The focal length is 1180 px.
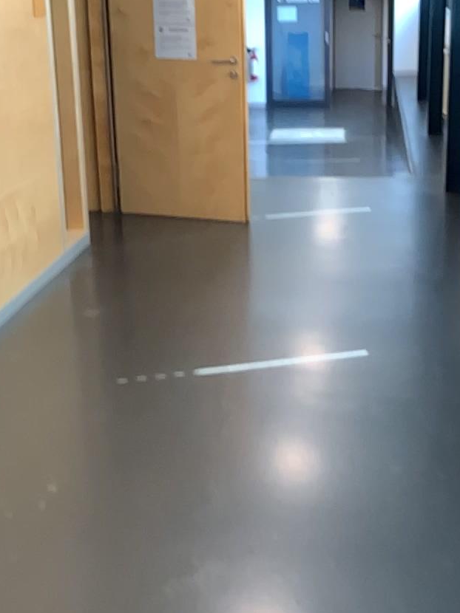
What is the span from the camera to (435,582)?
3156mm

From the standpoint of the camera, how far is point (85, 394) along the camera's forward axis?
15.2ft

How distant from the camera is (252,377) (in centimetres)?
473

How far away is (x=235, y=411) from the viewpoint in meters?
4.41

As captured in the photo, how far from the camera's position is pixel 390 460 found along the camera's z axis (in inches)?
155

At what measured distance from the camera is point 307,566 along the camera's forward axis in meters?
3.27

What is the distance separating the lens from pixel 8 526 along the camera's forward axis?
11.7 feet
